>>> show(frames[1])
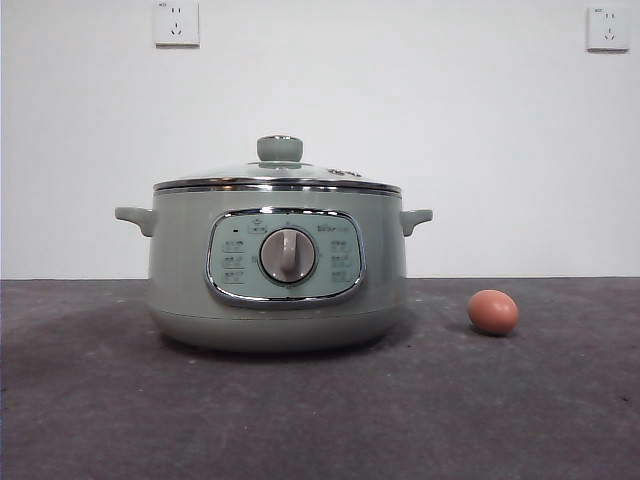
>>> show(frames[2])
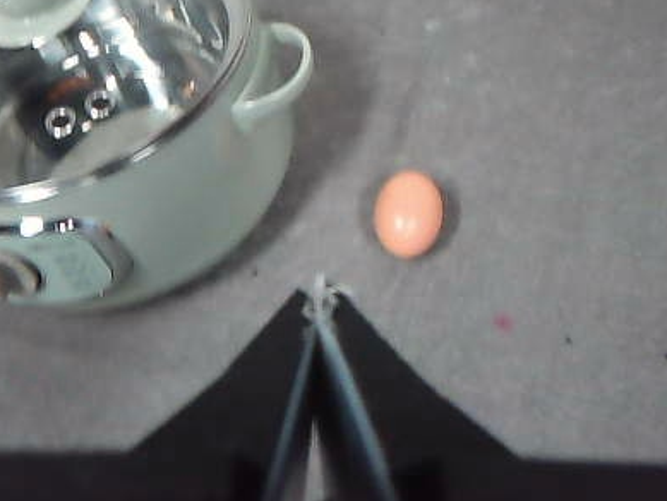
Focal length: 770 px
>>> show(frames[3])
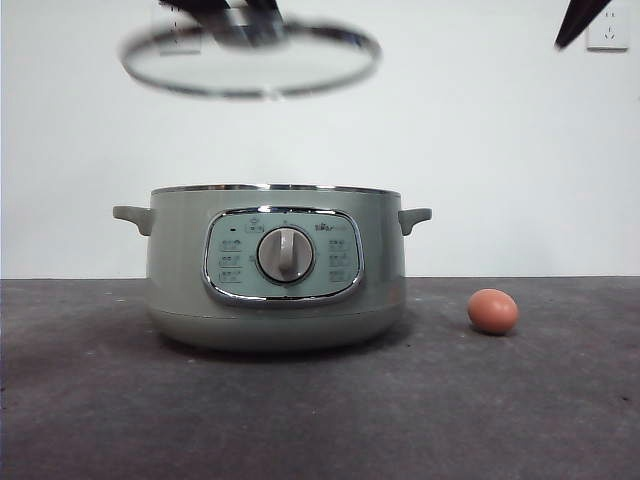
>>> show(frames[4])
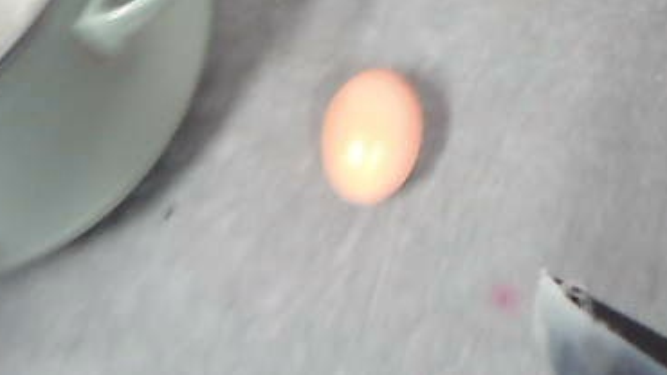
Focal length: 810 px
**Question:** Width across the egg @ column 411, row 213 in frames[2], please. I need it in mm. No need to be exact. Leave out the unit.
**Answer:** 44

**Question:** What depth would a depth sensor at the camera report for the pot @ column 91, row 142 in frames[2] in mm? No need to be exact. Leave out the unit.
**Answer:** 554

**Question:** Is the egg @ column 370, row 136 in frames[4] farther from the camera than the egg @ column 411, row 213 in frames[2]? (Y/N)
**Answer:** N

